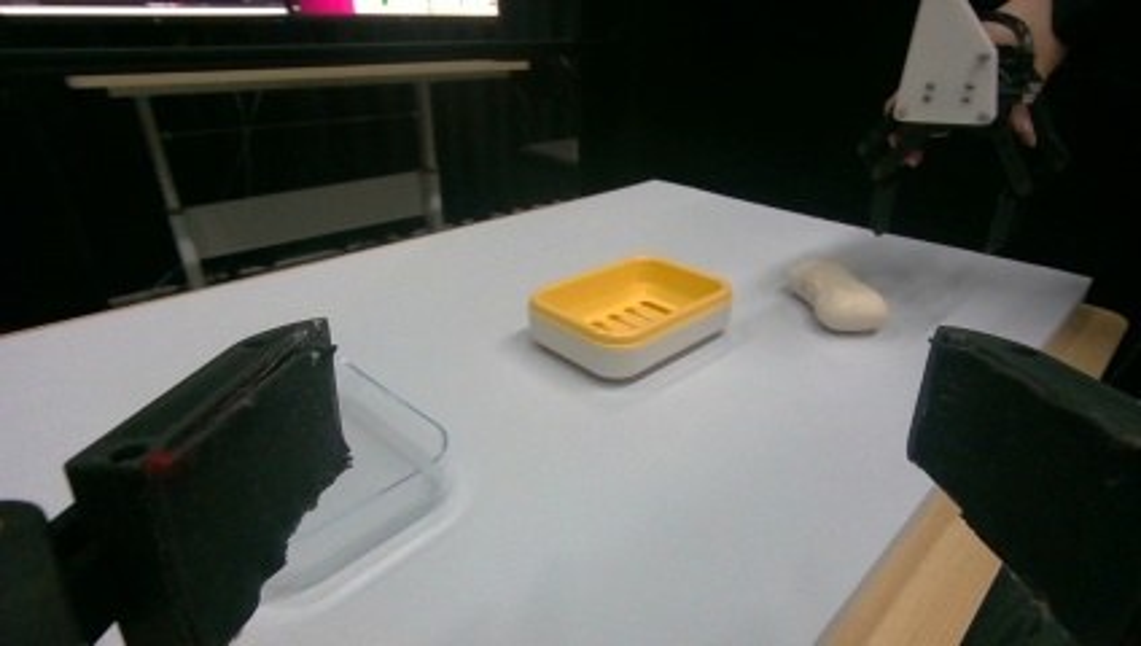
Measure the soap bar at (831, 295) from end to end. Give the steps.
Real size ≈ 8.5 cm
Opposite edges: (792, 267), (879, 330)
Apparent size = √((879 − 792)² + (330 − 267)²) = 107 px
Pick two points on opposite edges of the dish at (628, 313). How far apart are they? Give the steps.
Real size ≈ 13.8 cm
Opposite edges: (544, 346), (728, 285)
Apparent size = √((728 − 544)² + (346 − 285)²) = 194 px
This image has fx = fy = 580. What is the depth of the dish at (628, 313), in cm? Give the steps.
Depth = focal length × real size ÷ apparent size = 580 × 13.8 ÷ 194 = 41.3 cm
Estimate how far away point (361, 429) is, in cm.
31.6
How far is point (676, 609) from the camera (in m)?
0.218
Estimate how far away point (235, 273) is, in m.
1.886
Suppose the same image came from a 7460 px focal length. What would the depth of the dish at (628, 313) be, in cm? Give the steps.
Depth = focal length × real size ÷ apparent size = 7460 × 13.8 ÷ 194 = 530.7 cm
